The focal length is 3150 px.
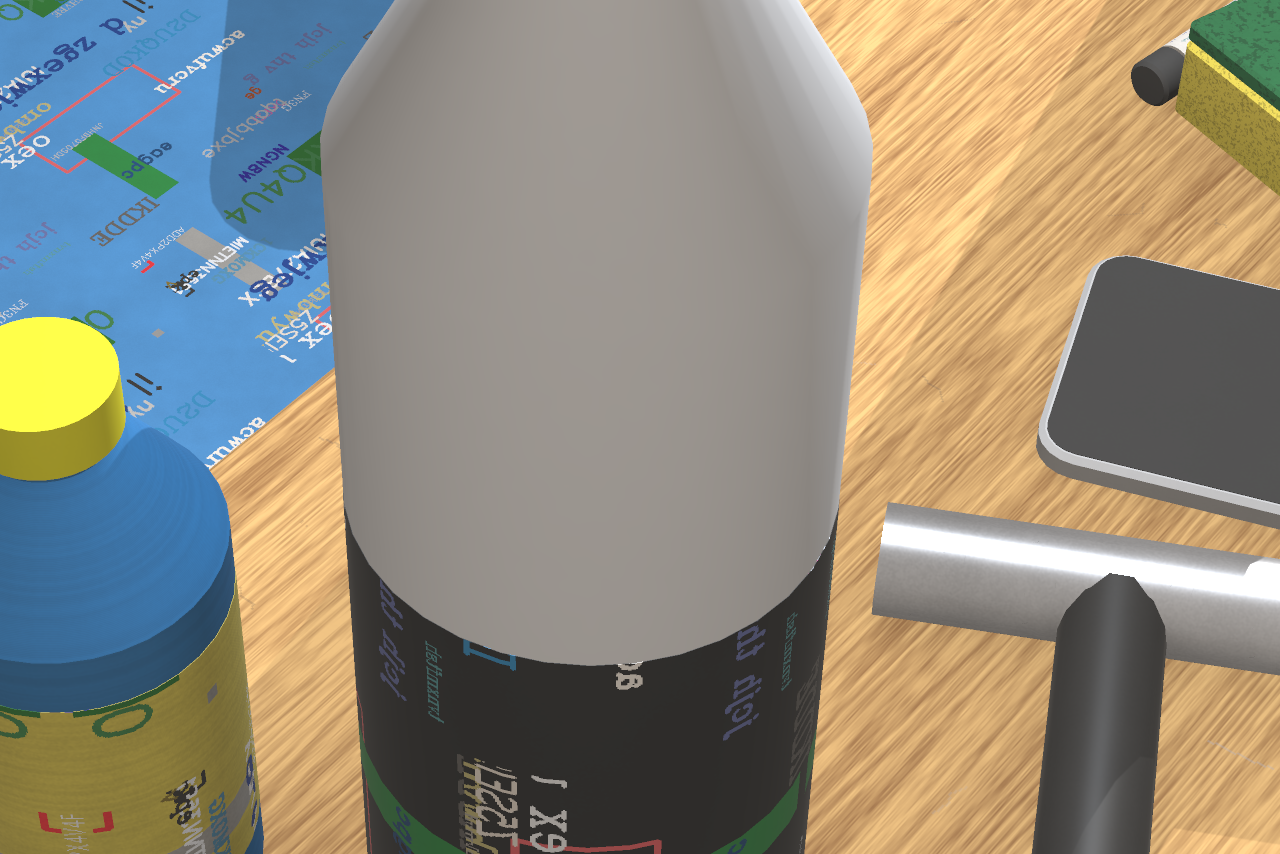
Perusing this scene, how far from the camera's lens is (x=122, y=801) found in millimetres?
625

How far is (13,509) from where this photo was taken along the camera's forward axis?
1.919 feet

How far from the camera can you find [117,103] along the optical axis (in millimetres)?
1964

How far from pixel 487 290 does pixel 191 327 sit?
1.378m

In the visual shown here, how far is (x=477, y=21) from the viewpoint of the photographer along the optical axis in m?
0.462

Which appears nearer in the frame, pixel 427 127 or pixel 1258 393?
pixel 427 127

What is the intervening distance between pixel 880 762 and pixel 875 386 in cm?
11.9

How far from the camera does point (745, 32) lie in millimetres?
467

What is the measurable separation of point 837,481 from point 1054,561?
0.615ft

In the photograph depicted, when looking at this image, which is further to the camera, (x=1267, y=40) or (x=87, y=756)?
(x=1267, y=40)

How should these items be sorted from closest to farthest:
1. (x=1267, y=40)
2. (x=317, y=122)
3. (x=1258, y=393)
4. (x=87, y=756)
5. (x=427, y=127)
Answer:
1. (x=427, y=127)
2. (x=87, y=756)
3. (x=1258, y=393)
4. (x=1267, y=40)
5. (x=317, y=122)

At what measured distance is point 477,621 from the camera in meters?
0.525

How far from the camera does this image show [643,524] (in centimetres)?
50.2

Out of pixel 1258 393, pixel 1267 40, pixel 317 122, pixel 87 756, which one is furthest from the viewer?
pixel 317 122

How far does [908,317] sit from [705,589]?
0.300 metres

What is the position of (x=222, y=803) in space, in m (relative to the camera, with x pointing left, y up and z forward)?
(0.086, -0.078, 0.648)

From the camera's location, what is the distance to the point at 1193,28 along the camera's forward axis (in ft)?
2.765

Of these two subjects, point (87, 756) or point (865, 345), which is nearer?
point (87, 756)

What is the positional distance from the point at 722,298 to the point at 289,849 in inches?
10.18

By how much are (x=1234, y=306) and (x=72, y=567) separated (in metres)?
0.340

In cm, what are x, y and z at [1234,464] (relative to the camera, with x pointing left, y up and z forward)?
(-14.4, -0.9, 76.4)

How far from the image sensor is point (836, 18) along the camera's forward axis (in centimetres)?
89.2

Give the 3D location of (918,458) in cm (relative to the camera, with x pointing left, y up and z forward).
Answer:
(-6.9, -0.8, 77.4)
